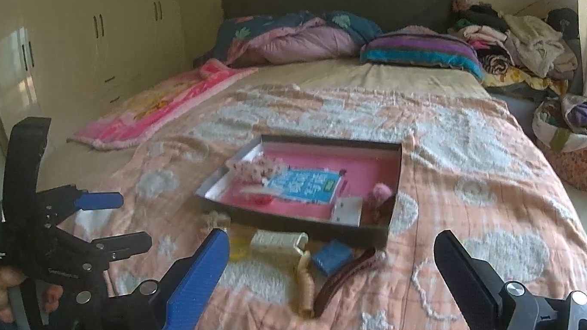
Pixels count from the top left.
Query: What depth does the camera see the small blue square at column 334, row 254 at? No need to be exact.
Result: 30cm
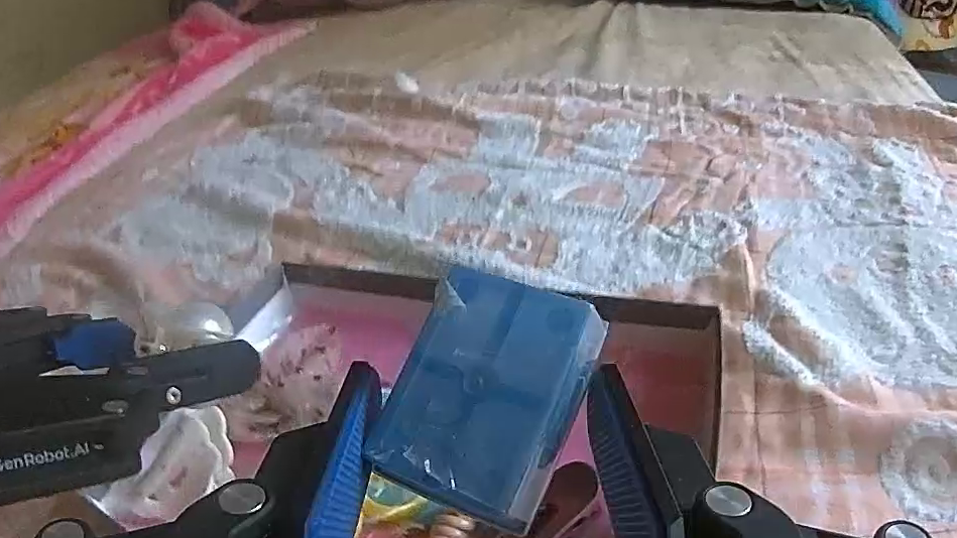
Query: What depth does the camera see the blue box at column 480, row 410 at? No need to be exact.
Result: 11cm
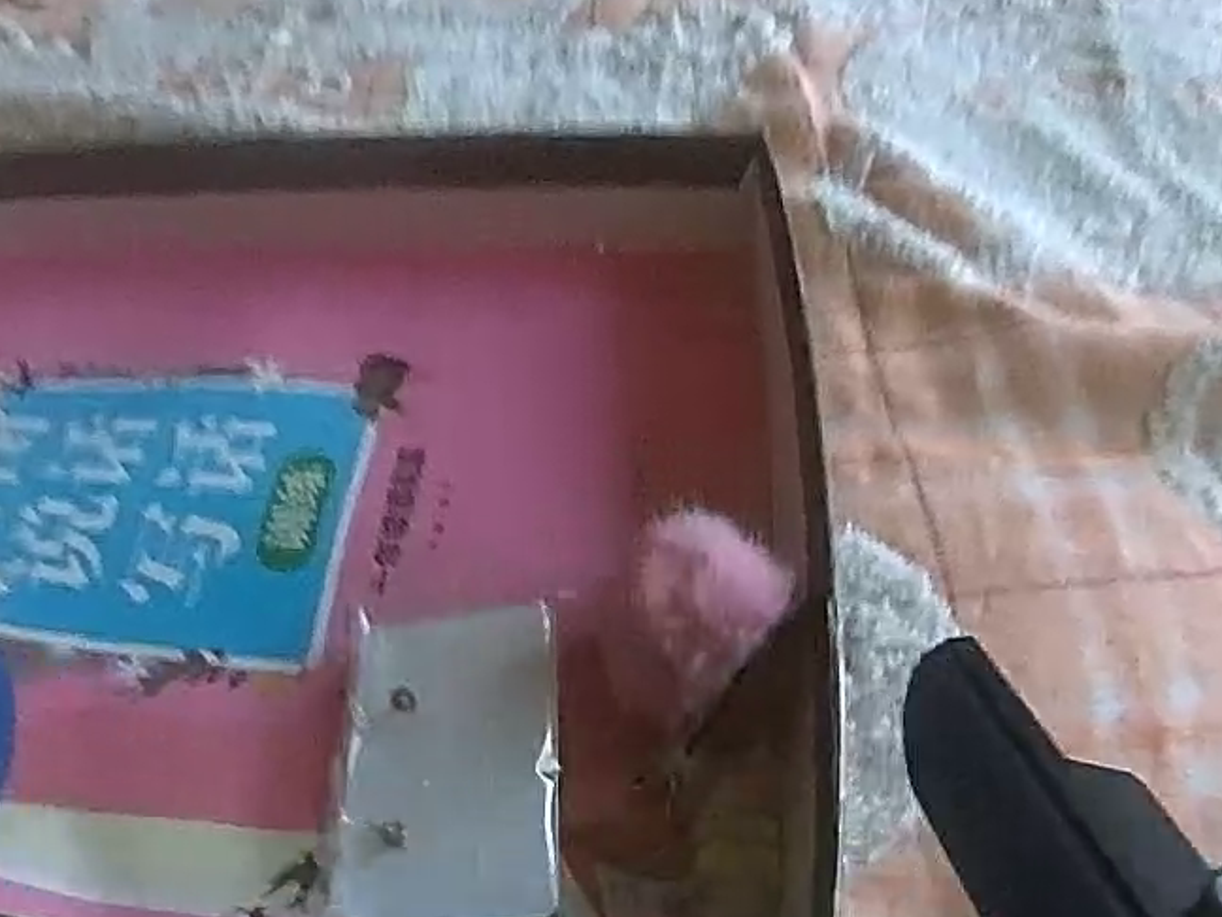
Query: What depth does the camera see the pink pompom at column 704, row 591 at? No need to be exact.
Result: 19cm
